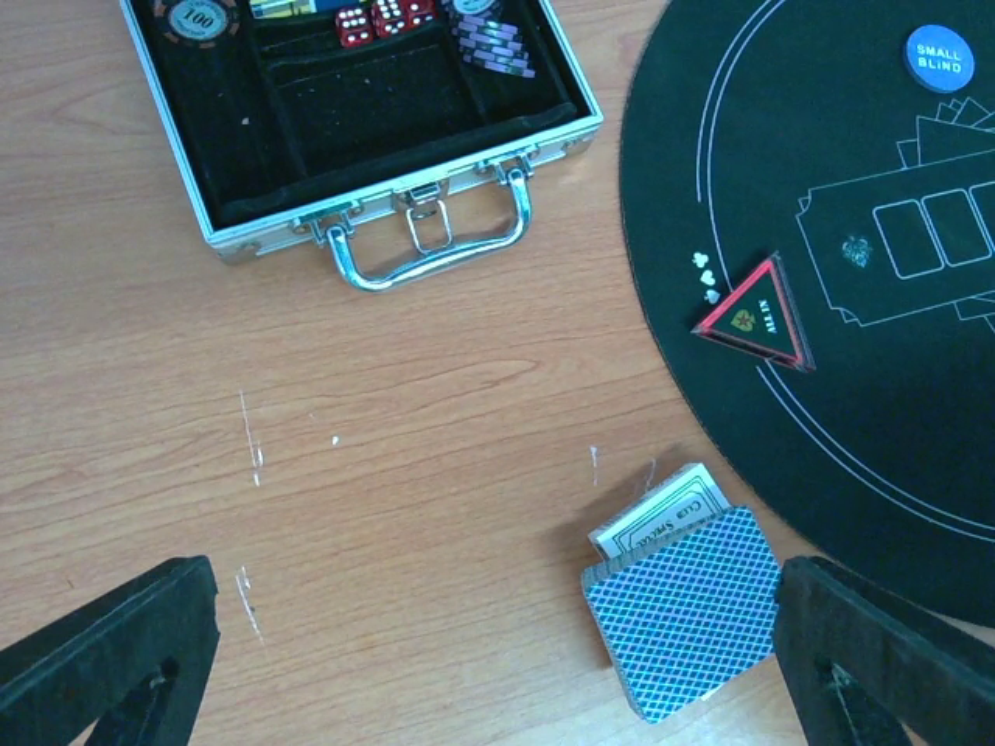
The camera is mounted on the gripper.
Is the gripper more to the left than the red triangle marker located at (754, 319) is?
yes
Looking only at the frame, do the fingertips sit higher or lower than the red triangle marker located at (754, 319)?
The fingertips are lower in the frame.
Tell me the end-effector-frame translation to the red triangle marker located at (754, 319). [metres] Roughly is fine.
In the end effector's own frame, reaching the red triangle marker located at (754, 319) takes a move of 0.14 m right, 0.04 m down and 0.24 m forward.
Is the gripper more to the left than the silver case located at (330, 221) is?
no
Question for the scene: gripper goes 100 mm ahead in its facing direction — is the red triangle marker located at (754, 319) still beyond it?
yes
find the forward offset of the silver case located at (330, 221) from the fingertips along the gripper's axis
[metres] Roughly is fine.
The forward offset of the silver case located at (330, 221) from the gripper's fingertips along the gripper's axis is 0.23 m.
